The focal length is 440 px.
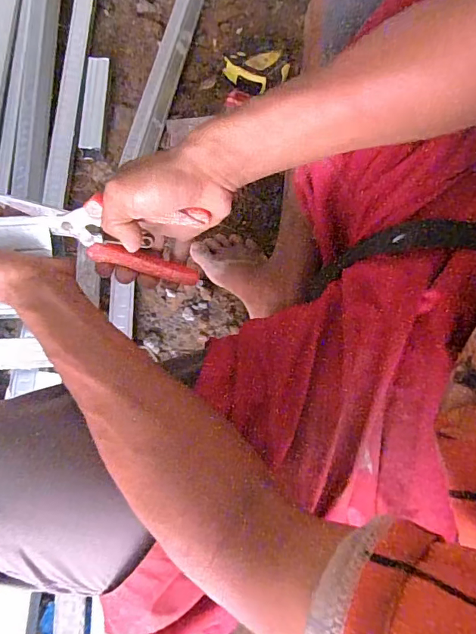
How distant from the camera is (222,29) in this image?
30.59 inches

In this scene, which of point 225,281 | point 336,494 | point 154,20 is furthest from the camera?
point 154,20

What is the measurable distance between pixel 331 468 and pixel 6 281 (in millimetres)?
276

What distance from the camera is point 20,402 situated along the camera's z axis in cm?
31.1

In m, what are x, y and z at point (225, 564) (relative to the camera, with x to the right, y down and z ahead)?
(-0.007, 0.117, 0.225)

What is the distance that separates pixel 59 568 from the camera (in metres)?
0.29

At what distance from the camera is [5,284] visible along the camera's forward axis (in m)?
0.32

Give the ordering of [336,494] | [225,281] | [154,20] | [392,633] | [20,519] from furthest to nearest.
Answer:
1. [154,20]
2. [225,281]
3. [336,494]
4. [20,519]
5. [392,633]

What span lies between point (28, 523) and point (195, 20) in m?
0.82

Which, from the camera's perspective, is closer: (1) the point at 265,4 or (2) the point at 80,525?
(2) the point at 80,525

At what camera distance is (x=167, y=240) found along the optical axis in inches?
14.43

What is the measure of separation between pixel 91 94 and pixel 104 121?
48 millimetres

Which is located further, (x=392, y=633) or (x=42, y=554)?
(x=42, y=554)

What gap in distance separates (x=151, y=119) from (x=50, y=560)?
618mm

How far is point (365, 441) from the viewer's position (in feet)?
1.12

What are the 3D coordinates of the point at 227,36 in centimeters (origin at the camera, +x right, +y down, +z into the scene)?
(-2.0, -52.4, 78.2)

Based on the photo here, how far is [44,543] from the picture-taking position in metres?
0.28

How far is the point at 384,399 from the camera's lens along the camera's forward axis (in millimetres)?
347

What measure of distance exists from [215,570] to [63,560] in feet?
0.39

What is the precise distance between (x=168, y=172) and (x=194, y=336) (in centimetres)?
39.3

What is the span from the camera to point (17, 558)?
0.28 metres

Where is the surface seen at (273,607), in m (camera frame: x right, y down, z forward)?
(0.014, 0.120, 0.200)

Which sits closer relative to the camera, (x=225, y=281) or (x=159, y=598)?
(x=159, y=598)
